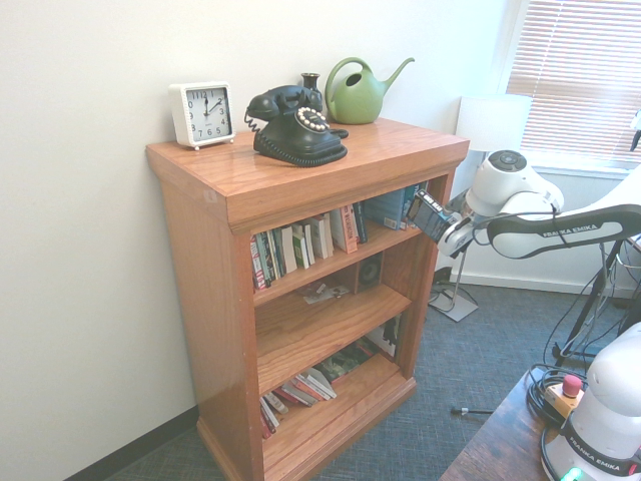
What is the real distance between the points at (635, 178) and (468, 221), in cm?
32.3
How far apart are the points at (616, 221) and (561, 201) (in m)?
0.166
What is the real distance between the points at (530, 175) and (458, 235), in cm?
19.4
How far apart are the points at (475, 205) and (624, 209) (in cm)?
28.4
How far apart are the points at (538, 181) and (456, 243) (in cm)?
21.0
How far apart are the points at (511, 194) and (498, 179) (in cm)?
5.3
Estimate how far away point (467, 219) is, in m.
0.894
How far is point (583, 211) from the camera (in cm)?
65.4
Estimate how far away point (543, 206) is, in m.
0.754
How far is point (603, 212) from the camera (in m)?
0.625
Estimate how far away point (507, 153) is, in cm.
78.8
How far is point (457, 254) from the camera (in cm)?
103.2
